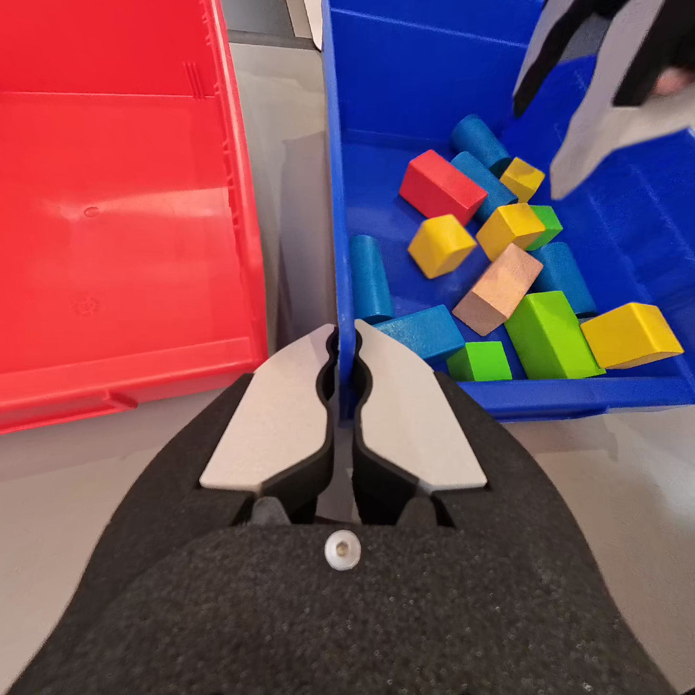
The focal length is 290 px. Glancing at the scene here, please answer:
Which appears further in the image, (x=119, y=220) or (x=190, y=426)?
(x=119, y=220)

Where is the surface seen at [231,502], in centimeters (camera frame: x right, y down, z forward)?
(-2.4, 3.2, 6.0)

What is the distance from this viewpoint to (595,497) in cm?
18.2

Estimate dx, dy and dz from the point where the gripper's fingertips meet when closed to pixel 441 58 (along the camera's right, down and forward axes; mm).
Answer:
(78, -226, 94)

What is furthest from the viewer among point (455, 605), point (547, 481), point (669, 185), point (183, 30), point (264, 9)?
point (264, 9)

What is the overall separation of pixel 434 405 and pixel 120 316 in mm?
192

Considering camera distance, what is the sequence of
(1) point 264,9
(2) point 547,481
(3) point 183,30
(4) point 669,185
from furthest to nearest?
(1) point 264,9, (3) point 183,30, (4) point 669,185, (2) point 547,481

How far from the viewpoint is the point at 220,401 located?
0.08 meters

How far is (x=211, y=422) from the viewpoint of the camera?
7.7 cm

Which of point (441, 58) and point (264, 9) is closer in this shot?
point (441, 58)

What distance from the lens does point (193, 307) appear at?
18.7cm

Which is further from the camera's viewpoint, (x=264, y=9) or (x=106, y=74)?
(x=264, y=9)

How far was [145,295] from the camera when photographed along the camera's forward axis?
185 millimetres

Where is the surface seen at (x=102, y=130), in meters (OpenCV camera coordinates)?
(-0.194, -0.172, 0.231)

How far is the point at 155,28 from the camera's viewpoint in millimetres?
219

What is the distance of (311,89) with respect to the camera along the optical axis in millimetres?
301

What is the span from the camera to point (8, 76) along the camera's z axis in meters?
0.22

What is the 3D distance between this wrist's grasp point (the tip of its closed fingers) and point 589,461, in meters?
0.19

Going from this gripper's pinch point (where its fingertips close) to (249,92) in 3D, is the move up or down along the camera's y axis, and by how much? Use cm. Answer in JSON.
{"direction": "up", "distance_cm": 23.9}

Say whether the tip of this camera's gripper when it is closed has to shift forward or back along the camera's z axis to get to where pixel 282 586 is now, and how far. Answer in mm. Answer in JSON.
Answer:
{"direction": "back", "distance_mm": 98}

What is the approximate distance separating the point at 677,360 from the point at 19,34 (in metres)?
0.48

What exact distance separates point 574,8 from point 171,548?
0.980ft

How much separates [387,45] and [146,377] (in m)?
0.29

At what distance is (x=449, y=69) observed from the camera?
0.24 meters

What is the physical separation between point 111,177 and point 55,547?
235 mm

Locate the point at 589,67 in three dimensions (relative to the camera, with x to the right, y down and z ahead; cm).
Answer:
(18.0, -20.9, 21.8)
